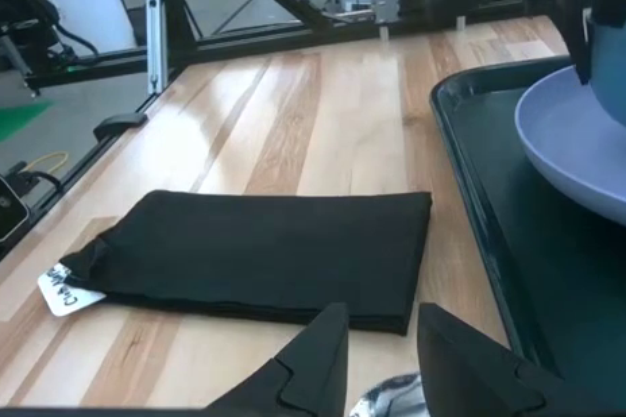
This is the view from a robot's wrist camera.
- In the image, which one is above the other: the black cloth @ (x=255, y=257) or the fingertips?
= the black cloth @ (x=255, y=257)
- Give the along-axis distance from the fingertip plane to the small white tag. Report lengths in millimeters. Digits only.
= 149
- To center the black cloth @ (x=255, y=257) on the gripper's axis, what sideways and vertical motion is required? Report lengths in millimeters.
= left 66 and down 54
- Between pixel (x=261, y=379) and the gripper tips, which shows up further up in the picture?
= the gripper tips
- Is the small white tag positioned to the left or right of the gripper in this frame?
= left
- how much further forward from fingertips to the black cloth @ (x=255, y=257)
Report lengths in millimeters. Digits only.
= 171
